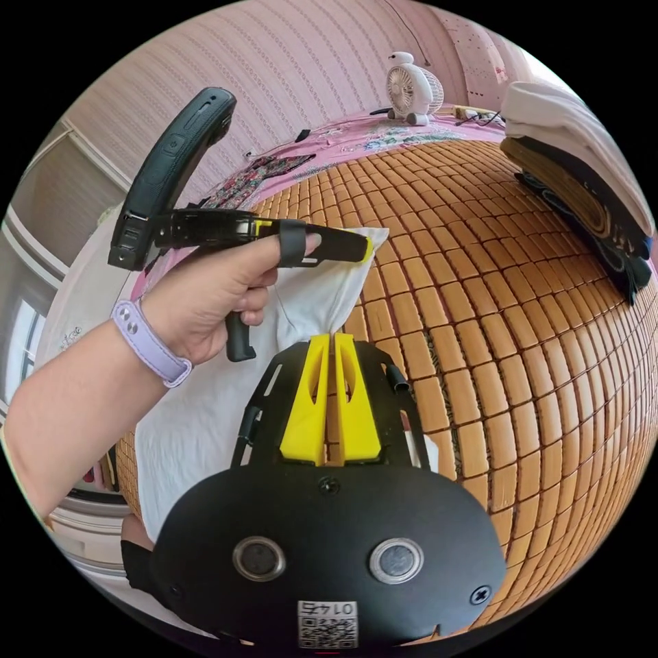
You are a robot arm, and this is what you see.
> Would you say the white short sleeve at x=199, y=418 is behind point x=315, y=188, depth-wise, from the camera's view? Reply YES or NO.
NO
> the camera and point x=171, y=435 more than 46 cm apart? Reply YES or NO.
NO
